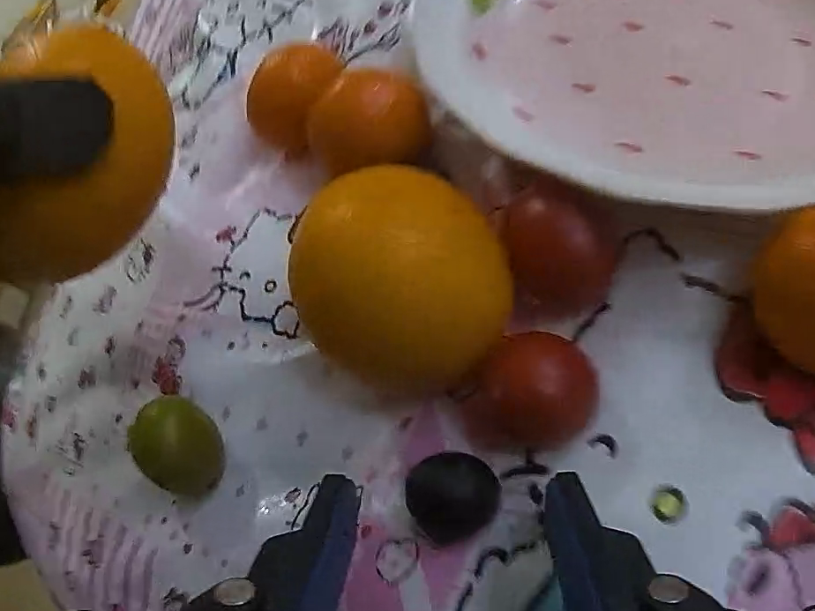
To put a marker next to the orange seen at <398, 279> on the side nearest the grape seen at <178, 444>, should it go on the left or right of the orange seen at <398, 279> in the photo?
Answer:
Left
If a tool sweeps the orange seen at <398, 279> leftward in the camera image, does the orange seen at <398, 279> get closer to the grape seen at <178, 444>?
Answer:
Yes
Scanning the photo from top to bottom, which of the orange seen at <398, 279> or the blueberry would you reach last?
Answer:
The blueberry
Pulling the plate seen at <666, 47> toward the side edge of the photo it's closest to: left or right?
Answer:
Right
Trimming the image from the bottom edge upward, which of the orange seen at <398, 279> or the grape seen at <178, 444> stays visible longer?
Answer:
The orange
